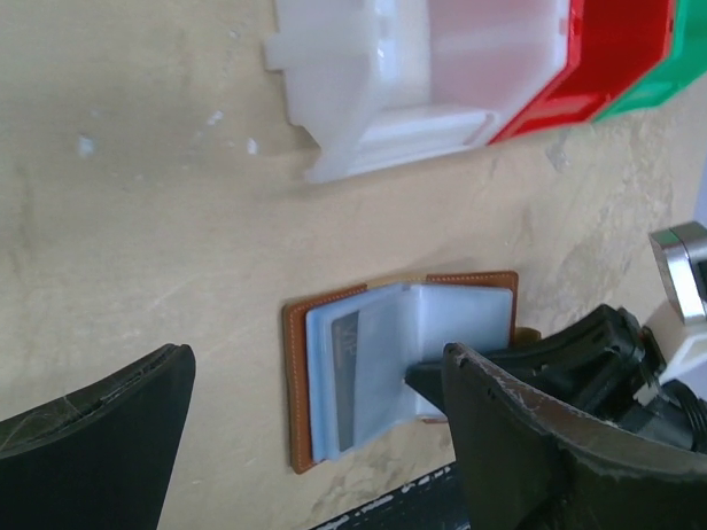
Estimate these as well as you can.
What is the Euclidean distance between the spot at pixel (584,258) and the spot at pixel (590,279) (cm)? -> 2.9 cm
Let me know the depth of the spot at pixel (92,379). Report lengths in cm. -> 20.3 cm
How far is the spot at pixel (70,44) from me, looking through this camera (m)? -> 0.174 m
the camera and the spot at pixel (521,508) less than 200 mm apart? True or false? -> True
